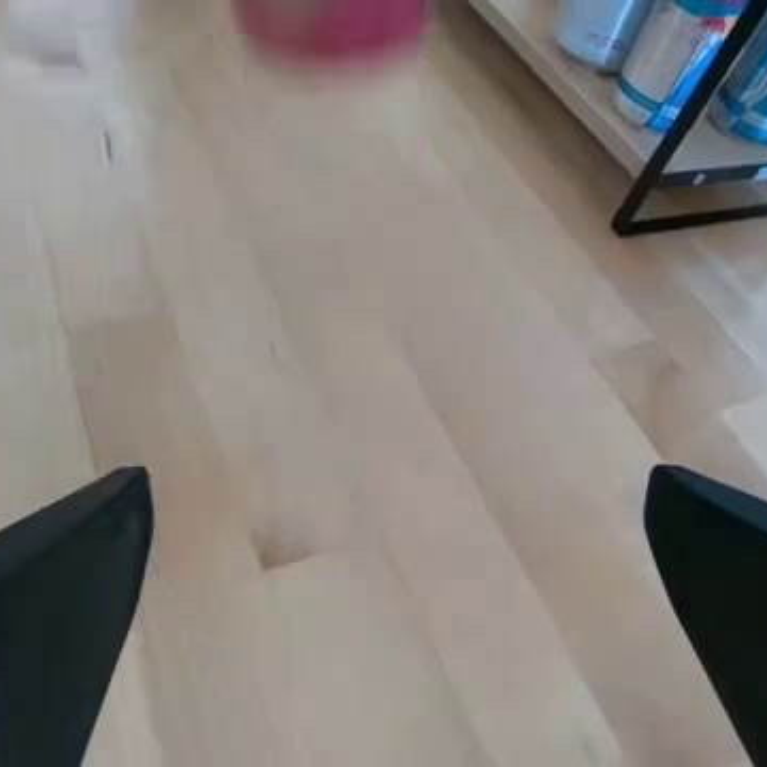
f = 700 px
Operator: Where do I need to move, side to side and up and down, to be pointing at the can at 670,52?
Robot: 0.162m right; 0.091m up
Operator: How far is it, along the gripper's heading, from the fingertips to the can at 670,52?
Robot: 0.316m
